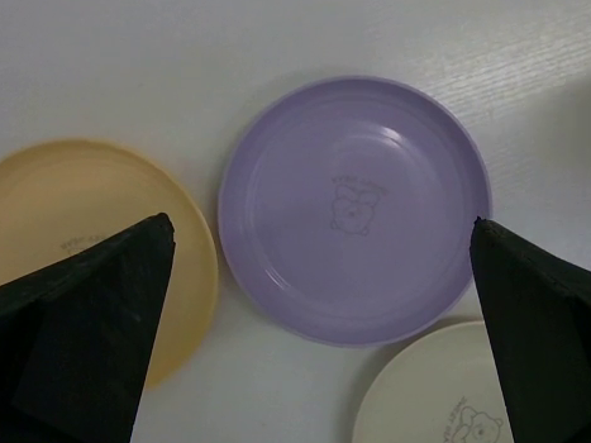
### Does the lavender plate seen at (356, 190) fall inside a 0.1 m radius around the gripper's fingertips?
No.

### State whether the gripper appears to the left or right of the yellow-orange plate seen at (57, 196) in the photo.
right

